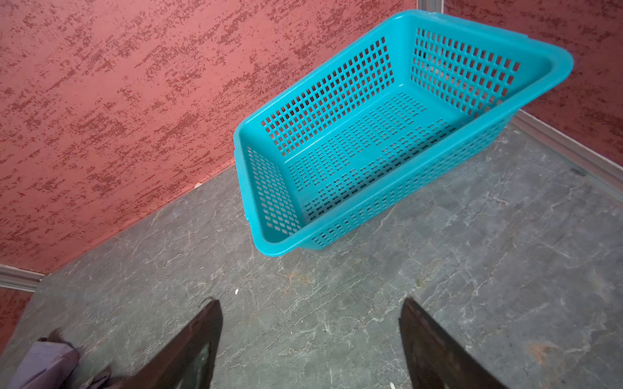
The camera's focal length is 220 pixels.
**Question:** In the gripper frame, how far must I translate up or down so I'm aligned with the teal basket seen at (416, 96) in inches?
**Answer:** Roughly 2.1 in up.

**Question:** How far should I advance the hand so its fingertips are level with the teal basket in inches?
**Answer:** 14.2 in forward.

**Question:** The gripper needs to line up with the teal basket; what side-to-side move does that take in inches?
**Answer:** Probably 7.6 in to the right.

